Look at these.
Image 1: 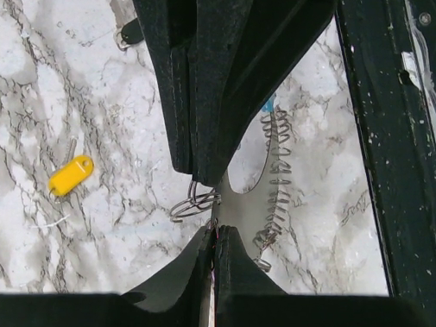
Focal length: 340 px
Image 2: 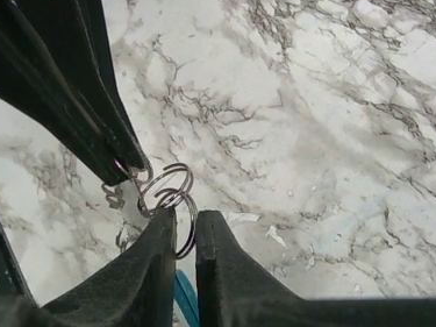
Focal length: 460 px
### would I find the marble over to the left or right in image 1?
Left

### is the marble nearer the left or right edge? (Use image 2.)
Right

